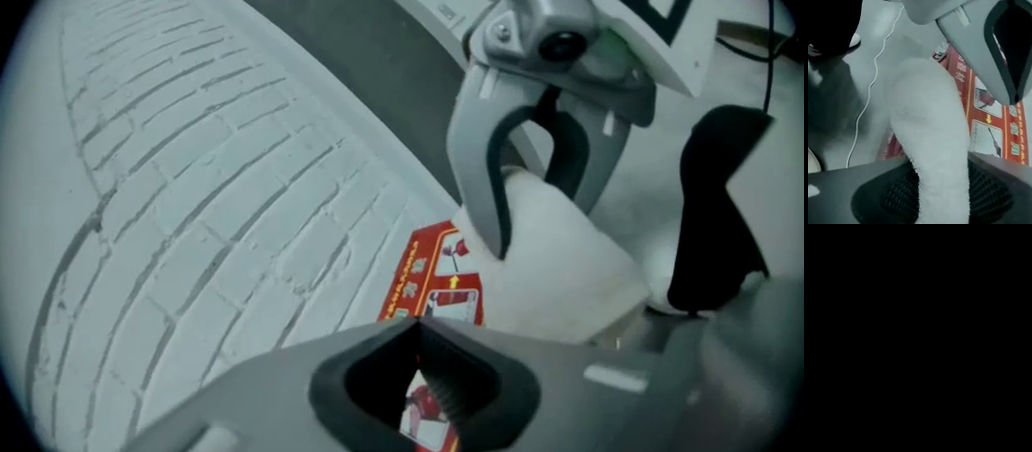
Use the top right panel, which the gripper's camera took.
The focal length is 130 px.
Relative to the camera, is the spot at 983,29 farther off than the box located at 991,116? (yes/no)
No
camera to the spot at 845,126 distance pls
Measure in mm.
651 mm
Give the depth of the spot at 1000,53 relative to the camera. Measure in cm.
8.1 cm
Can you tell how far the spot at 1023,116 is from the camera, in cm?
21.7 cm
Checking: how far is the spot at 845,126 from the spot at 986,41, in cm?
71.5 cm
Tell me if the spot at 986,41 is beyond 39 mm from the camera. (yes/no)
Yes
